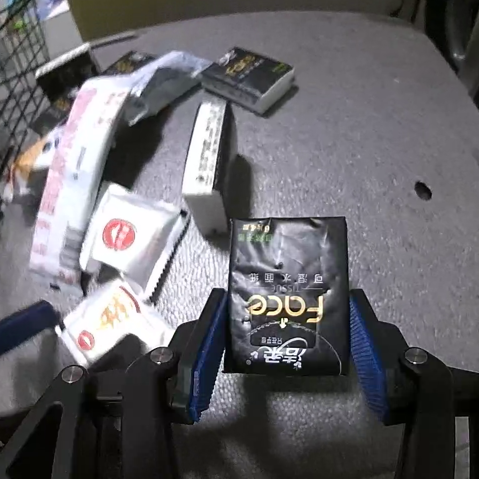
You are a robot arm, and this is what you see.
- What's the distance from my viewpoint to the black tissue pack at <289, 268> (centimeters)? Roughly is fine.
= 12
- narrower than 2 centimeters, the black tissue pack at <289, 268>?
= No.
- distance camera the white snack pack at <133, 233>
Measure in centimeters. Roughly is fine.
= 16
